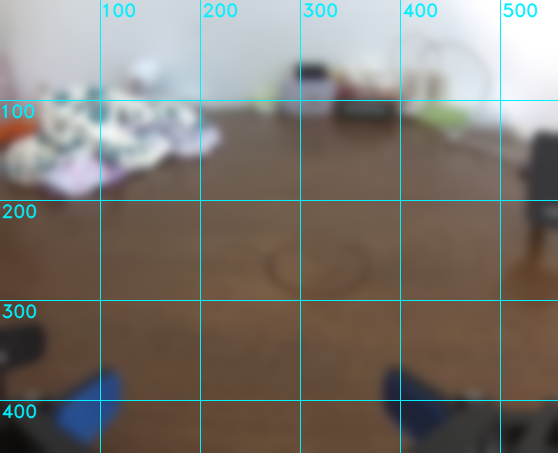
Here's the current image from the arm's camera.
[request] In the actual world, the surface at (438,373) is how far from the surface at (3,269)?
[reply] 16.0 in.
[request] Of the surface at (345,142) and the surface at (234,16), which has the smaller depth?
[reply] The surface at (345,142).
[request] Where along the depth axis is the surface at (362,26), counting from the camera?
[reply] 29.9 in.
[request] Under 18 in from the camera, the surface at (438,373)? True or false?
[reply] True.
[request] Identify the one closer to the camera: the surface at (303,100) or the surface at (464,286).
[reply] The surface at (464,286).
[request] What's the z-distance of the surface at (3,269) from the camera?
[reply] 14.0 in.
